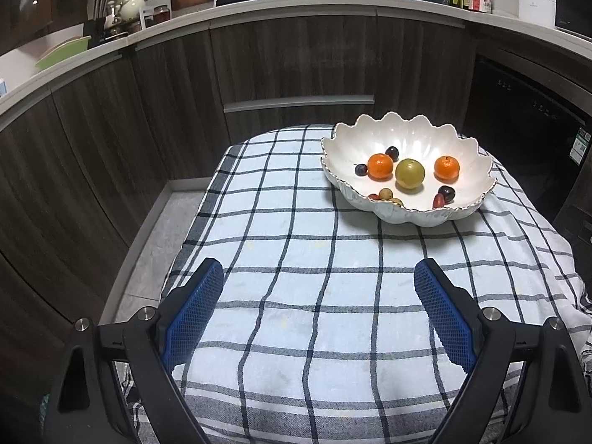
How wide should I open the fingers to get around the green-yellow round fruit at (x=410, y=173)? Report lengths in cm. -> 4.8 cm
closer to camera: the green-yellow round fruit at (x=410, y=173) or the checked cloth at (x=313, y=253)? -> the checked cloth
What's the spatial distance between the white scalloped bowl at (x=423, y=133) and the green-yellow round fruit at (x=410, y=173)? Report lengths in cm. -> 14.7 cm
